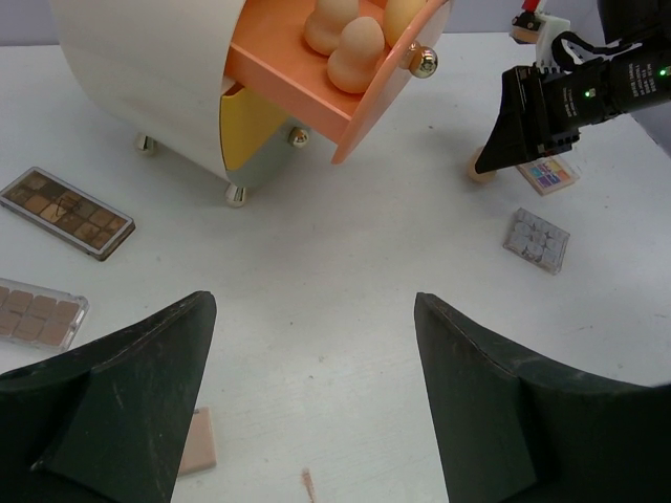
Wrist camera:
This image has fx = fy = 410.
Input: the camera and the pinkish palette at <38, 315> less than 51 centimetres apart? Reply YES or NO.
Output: YES.
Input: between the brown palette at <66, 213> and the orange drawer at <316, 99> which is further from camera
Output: My answer is the brown palette.
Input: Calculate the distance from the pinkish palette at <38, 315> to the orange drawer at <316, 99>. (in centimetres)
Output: Estimated: 30.3 centimetres.
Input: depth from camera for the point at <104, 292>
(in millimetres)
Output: Around 388 millimetres.
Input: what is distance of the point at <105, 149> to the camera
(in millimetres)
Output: 470 millimetres.
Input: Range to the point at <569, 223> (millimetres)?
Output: Estimated at 539 millimetres.
